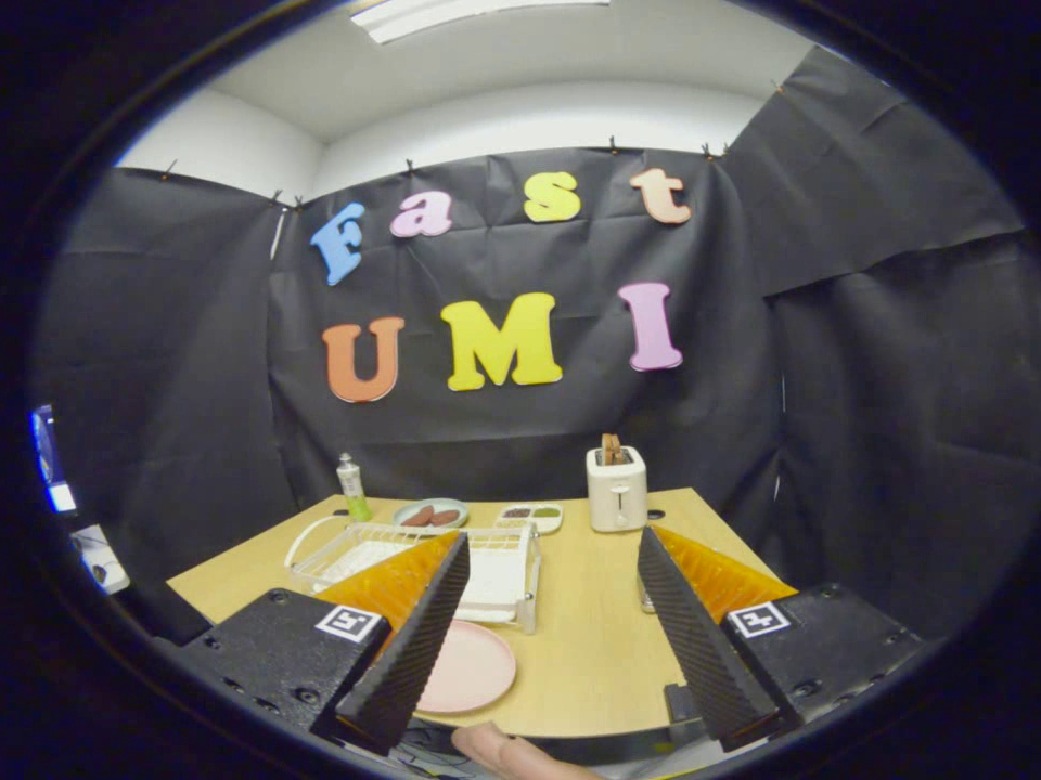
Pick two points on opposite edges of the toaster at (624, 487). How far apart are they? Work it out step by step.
Actual size ≈ 11.6 cm
Endpoints: (588, 491), (647, 486)
Size in pixels = sqrt((647 - 588)^2 + (491 - 486)^2) = 59 px
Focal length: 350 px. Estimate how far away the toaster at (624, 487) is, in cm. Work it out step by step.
Distance = focal length * actual size / size in pixels = 350 * 11.6 / 59 = 68.8 cm
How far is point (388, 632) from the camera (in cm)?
6.3
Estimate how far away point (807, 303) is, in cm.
76.0
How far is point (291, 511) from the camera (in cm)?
93.7
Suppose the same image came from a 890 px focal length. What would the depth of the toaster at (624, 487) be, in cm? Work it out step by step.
Distance = focal length * actual size / size in pixels = 890 * 11.6 / 59 = 175.0 cm
